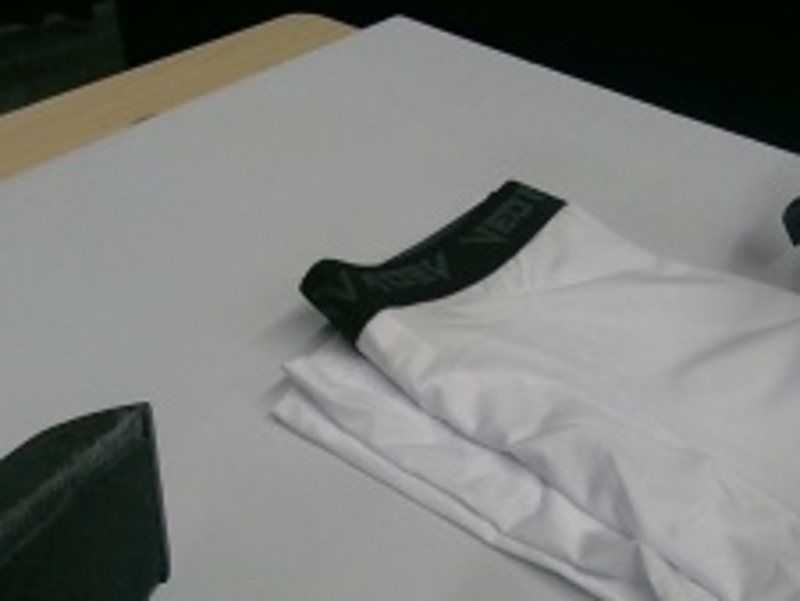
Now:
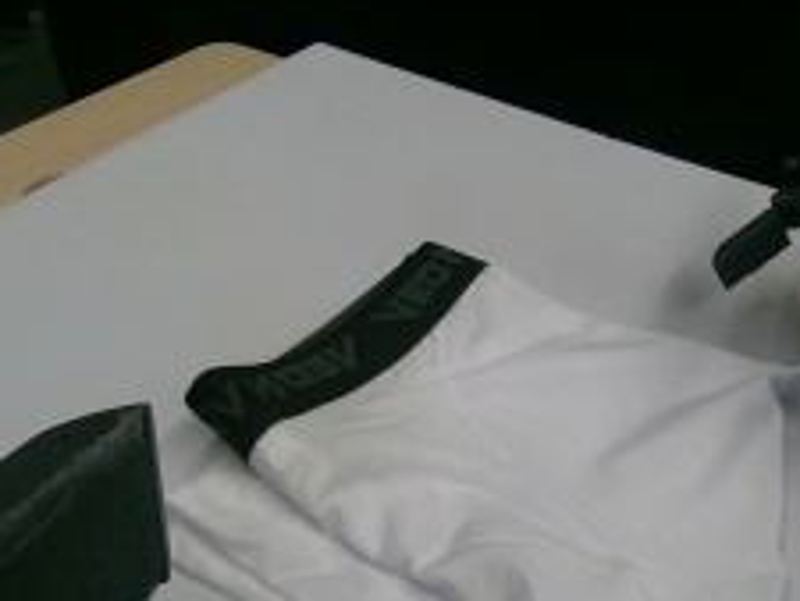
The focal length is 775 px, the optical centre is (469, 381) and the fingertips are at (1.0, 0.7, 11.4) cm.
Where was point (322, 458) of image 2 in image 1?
[425, 343]
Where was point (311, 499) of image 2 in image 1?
[412, 379]
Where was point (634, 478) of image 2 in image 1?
[706, 387]
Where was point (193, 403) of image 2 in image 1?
[307, 289]
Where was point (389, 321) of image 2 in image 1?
[477, 244]
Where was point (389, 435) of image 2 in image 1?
[482, 333]
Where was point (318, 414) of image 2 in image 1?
[419, 308]
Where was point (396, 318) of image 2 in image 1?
[483, 242]
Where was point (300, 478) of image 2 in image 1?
[404, 359]
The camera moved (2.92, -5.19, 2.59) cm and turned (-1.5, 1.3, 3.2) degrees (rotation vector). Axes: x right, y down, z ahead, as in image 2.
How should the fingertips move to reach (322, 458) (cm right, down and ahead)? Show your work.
Same point in image 1: (425, 343)
Lens distortion: small
Without the rotation = (425, 343) rotated by (1.5, -1.3, -3.2) degrees = (405, 326)
Parallax in y = 326 - 458 = -132 px
Pixels from centre = 326 - 381 = -55 px
Depth = (focal length · move down - pixels from centre · move ahead) / parallax = (775 · (-5.19) - (-55) · 2.59) / (-132) = (-4022.25 - (-142.45)) / (-132) = -3879.8 / (-132) = 29.4 cm
Right of the camera = (x - centre x) · depth / focal length = (322 - 469) · 29.4 / 775 = -5.6 cm
Down from the camera = (y - centre y) · depth / focal length = (458 - 381) · 29.4 / 775 = 2.9 cm
From the fingertips = (right, down, depth) - fingertips = (-5.6, 2.9, 29.4) - (1.0, 0.7, 11.4) = (-6.6, 2.2, 18.0) cm
Would closing now pinch that exact spot? no
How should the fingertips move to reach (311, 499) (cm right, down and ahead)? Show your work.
Same point in image 1: (412, 379)
Lens distortion: small
Without the rotation = (412, 379) rotated by (1.5, -1.3, -3.2) degrees = (394, 362)
Parallax in y = 362 - 499 = -137 px
Pixels from centre = 362 - 381 = -19 px
Depth = (focal length · move down - pixels from centre · move ahead) / parallax = (775 · (-5.19) - (-19) · 2.59) / (-137) = (-4022.25 - (-49.21)) / (-137) = -3973.04 / (-137) = 29.0 cm
Right of the camera = (x - centre x) · depth / focal length = (311 - 469) · 29.0 / 775 = -5.9 cm
Down from the camera = (y - centre y) · depth / focal length = (499 - 381) · 29.0 / 775 = 4.4 cm
From the fingertips = (right, down, depth) - fingertips = (-5.9, 4.4, 29.0) - (1.0, 0.7, 11.4) = (-6.9, 3.7, 17.6) cm
Would closing now pinch that exact spot? no
